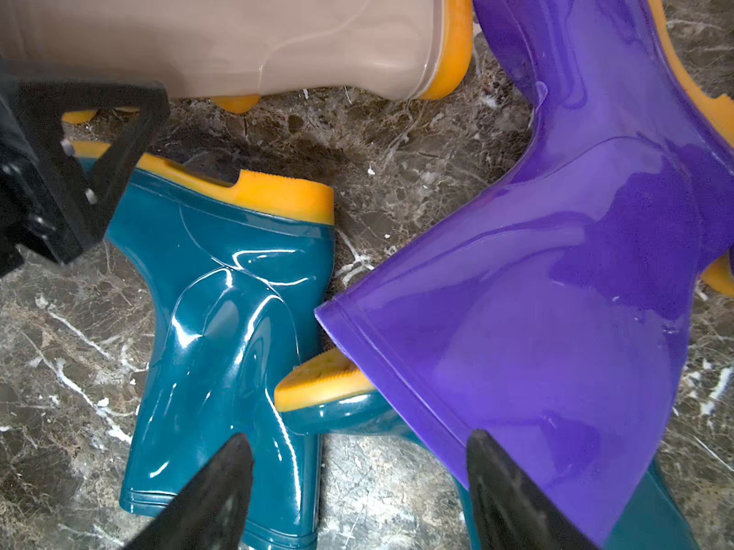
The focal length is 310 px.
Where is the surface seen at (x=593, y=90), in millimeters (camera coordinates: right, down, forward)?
(130, -99, 181)

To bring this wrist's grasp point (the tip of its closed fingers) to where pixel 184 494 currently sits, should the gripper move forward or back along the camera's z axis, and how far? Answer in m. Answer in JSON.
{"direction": "back", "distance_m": 0.028}

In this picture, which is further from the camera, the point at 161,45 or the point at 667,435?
the point at 667,435

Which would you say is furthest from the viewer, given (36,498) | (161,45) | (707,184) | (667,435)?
(36,498)

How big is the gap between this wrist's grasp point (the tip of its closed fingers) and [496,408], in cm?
8.3

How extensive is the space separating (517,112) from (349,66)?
0.502ft

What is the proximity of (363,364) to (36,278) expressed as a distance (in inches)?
14.62

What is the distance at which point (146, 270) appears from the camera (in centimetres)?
22.4

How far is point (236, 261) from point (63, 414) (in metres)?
0.248

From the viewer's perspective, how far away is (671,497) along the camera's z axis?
0.689 ft

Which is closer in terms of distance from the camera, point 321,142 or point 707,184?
point 707,184

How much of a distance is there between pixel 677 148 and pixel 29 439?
565 mm

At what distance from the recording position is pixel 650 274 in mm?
174

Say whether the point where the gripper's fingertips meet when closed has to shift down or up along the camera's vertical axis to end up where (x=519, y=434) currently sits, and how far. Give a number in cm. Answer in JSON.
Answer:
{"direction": "down", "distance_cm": 2.0}

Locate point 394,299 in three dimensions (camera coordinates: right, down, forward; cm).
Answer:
(1.4, 1.2, 15.9)

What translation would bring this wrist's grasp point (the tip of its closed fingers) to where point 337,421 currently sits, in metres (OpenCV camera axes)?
(-0.015, 0.029, 0.082)

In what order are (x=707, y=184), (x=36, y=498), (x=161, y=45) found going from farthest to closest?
(x=36, y=498), (x=707, y=184), (x=161, y=45)

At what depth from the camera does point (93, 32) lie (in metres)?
0.146

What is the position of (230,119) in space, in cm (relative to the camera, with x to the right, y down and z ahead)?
(-13.4, -14.1, 29.5)

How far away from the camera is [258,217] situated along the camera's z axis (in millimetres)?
224

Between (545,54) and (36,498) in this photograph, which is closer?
(545,54)

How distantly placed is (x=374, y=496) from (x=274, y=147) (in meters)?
0.301

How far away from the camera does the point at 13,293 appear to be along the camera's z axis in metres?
0.304

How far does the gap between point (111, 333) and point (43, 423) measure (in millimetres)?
108

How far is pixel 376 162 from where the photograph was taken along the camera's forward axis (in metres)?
0.277

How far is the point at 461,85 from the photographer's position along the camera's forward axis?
0.275m

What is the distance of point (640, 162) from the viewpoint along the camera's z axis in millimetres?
174
